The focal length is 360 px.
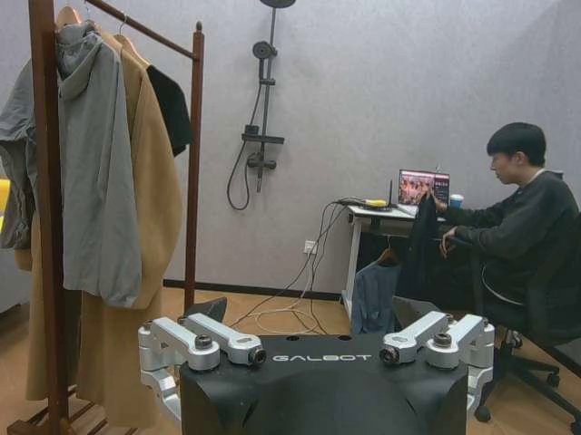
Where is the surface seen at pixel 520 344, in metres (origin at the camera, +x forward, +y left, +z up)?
(2.102, -1.357, -0.732)

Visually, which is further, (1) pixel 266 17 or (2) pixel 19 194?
(1) pixel 266 17

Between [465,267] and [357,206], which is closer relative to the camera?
[465,267]

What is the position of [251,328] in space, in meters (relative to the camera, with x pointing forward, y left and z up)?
(2.084, 0.232, -0.624)

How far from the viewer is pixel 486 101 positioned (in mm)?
2385

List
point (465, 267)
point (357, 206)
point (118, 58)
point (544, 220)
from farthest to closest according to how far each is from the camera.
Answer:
point (357, 206)
point (465, 267)
point (544, 220)
point (118, 58)

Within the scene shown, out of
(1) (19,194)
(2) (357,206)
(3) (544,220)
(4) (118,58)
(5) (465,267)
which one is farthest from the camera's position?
(2) (357,206)

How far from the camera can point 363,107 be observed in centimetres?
238.2

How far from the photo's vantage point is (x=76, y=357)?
117.5cm

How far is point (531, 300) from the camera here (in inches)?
55.53

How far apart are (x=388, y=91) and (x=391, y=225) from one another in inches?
37.03

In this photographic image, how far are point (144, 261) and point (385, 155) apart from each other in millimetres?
1917

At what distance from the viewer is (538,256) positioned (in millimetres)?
1398

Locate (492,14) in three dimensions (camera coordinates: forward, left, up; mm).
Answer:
(2289, -1295, 1344)

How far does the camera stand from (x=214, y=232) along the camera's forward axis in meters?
2.518

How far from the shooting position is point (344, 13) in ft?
7.468

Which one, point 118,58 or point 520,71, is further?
point 520,71

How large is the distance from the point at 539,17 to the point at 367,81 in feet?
3.849

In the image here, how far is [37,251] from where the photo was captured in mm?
1055

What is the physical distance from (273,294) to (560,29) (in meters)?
2.550

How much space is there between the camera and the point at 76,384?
115.0 cm

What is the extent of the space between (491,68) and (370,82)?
0.807m

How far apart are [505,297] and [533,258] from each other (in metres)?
0.228
